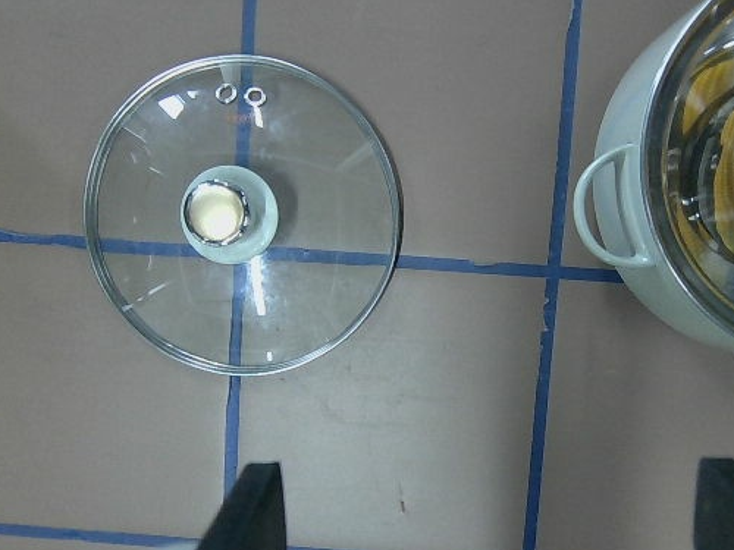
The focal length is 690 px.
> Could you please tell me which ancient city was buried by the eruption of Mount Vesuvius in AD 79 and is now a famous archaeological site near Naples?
The city was Pompeii.
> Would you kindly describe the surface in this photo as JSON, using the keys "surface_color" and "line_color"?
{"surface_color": "greyish brown", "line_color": "blue"}
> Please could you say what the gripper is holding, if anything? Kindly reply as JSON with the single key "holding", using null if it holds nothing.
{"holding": null}
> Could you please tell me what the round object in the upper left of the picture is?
It is a clear glass lid with a metal rim and a round knob in the middle.
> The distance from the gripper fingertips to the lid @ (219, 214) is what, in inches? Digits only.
13.7
